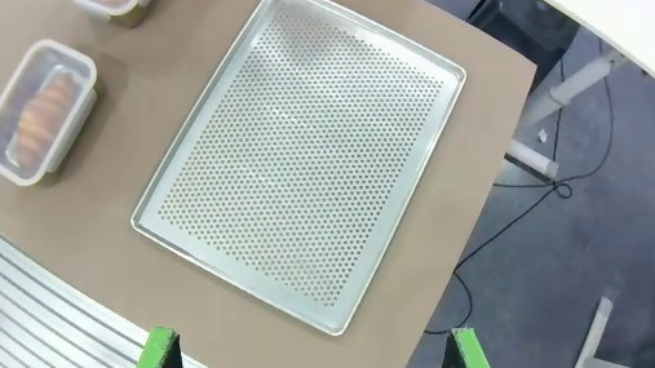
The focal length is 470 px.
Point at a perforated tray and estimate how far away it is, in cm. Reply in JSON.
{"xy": [282, 186], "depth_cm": 60.1}
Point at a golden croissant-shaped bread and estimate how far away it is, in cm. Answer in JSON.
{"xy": [44, 115], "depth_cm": 56.9}
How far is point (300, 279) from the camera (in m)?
0.584
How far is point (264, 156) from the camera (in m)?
0.605
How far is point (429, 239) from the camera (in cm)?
60.0
